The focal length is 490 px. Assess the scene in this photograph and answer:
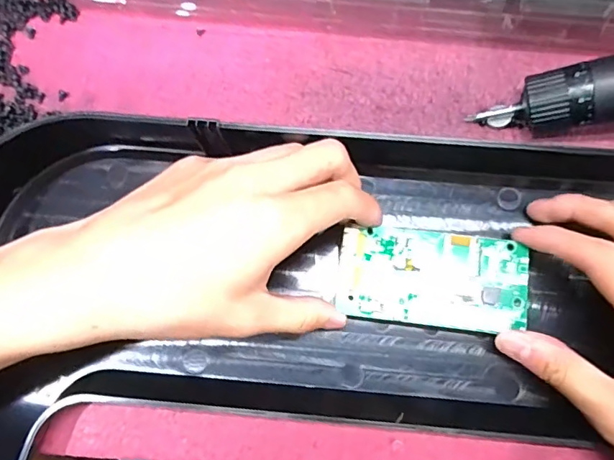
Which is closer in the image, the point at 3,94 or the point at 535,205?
the point at 535,205

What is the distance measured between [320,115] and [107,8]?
0.481ft

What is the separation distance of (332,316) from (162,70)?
175 mm

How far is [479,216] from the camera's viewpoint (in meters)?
0.271

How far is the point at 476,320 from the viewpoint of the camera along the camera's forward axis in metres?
0.246

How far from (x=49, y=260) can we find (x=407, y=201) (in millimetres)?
178

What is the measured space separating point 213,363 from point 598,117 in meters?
0.237

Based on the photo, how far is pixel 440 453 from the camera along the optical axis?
252 mm

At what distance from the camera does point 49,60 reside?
0.296 m

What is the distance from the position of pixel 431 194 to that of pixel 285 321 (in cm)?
10.9

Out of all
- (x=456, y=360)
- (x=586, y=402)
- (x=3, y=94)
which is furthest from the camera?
(x=3, y=94)

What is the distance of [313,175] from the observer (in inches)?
8.82

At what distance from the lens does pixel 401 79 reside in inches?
11.50

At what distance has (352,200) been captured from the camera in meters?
0.225

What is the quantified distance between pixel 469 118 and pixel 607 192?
0.087 metres

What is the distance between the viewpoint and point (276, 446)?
253 mm

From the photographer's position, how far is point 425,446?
253 mm

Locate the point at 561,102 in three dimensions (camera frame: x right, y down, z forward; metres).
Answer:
(0.132, -0.066, 0.258)

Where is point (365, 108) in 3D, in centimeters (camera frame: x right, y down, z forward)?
(3.4, -7.1, 29.0)

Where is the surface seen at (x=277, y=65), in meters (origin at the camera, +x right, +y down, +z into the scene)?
(-0.017, -0.098, 0.295)

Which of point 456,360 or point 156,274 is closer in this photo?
point 156,274

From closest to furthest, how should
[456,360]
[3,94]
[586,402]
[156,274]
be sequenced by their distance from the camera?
1. [156,274]
2. [586,402]
3. [456,360]
4. [3,94]

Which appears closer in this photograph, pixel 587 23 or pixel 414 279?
pixel 414 279
